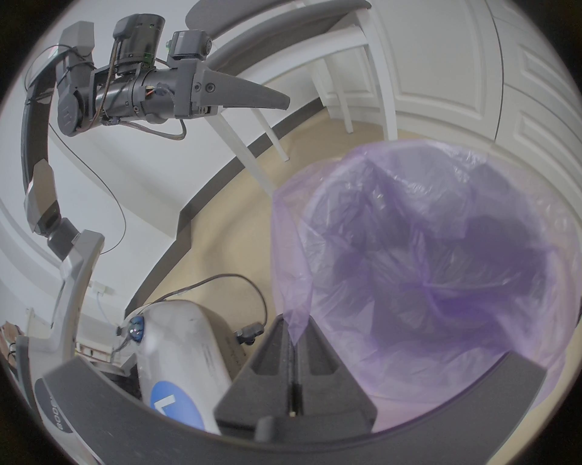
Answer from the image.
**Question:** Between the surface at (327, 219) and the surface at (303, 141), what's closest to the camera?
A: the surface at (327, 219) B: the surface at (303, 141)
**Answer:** A

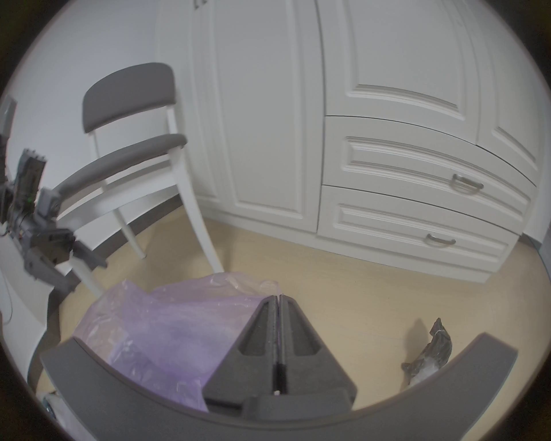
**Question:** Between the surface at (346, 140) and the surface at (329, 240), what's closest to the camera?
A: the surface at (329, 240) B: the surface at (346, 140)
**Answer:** B

